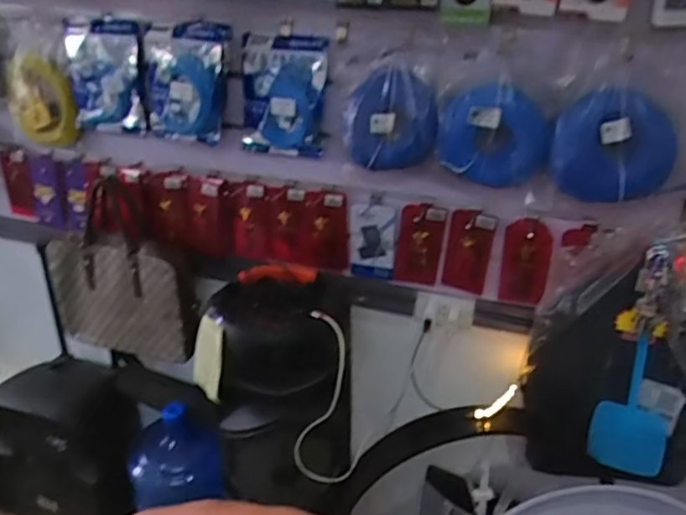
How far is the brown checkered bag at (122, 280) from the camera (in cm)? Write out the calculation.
Edge pixels: (115, 176), (115, 350)
Real size ≈ 39.1 cm
Apparent size = 350 - 176 = 174 px
Focal length ≈ 580 px
Distance from the camera = focal length · real size / apparent size = 580 · 39.1 / 174 = 130.3 cm
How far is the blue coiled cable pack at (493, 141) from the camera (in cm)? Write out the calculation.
Edge pixels: (437, 135), (550, 135)
Real size ≈ 19.5 cm
Apparent size = 550 - 437 = 113 px
Distance from the camera = focal length · real size / apparent size = 580 · 19.5 / 113 = 100.1 cm
